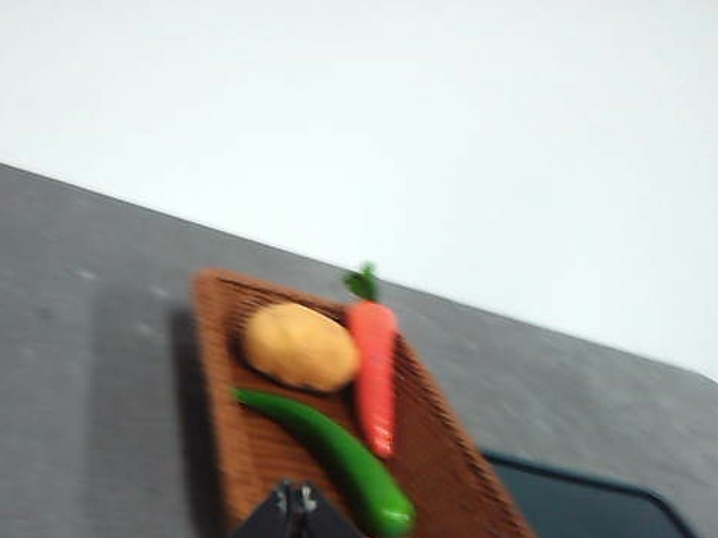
direction to move the pepper at <330, 458> to reach the basket at <467, 503>, left or right: right
In this photo, the way the fruit at <300, 344> must go, left or right, to reach the basket at <467, 503> is right.
Vertical direction in the photo, the pepper at <330, 458> to the fruit at <300, 344>: up.
The pepper at <330, 458> reaches the carrot at <374, 389> after moving, by the camera's directions, 3.7 cm to the right, 4.3 cm up and 6.8 cm forward.
The way the fruit at <300, 344> must go, vertically in the frame, to land at the basket at <467, 503> is down.
